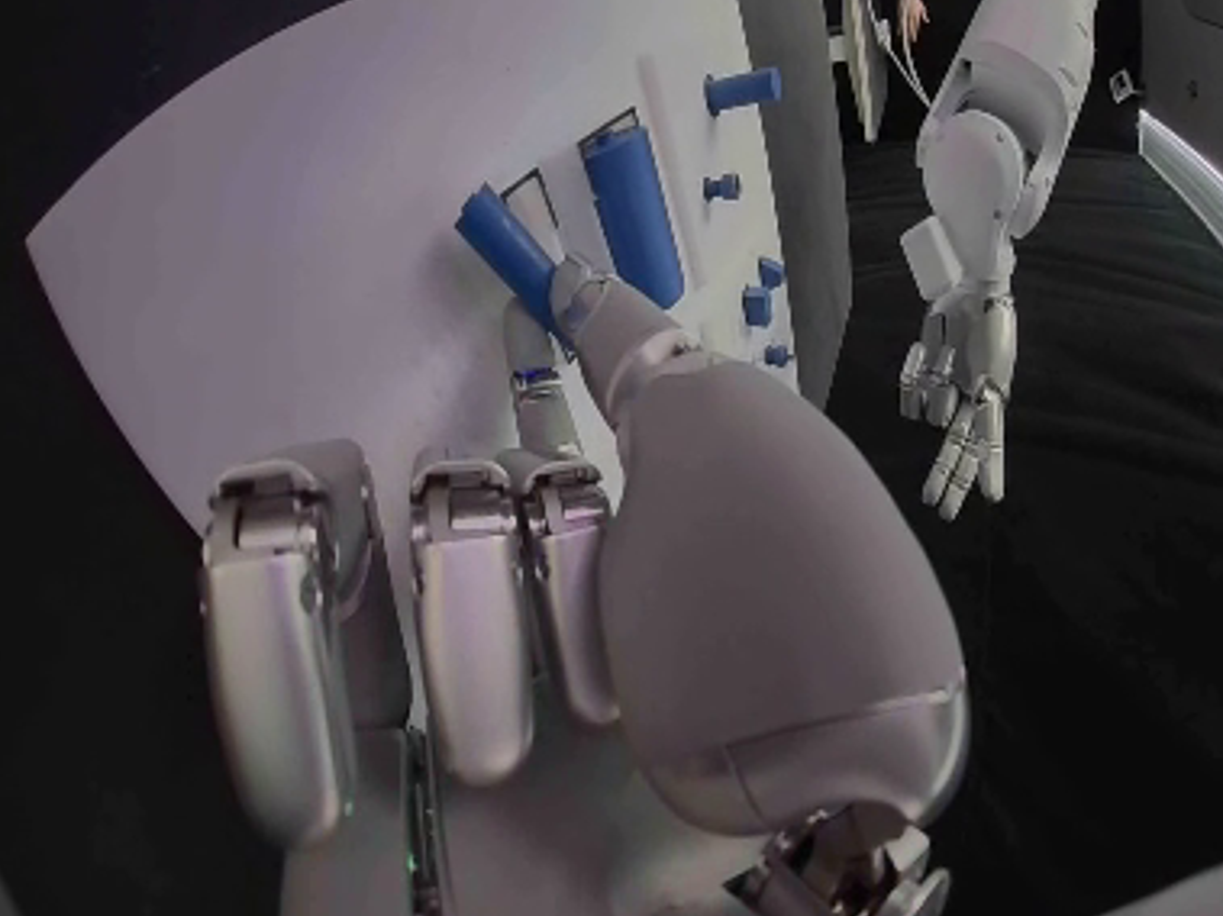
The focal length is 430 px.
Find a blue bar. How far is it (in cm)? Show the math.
Position in the image: (624, 175)
Edge pixels: (603, 228), (666, 213)
Size in pixels = √((666 − 603)² + (228 − 213)²) = 65 px
Physical size ≈ 2.5 cm
Depth = focal length × physical size ÷ size in pixels = 430 × 2.5 ÷ 65 = 16.5 cm
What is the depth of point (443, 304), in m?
0.13
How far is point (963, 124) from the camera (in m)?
0.24
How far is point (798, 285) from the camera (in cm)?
44.5
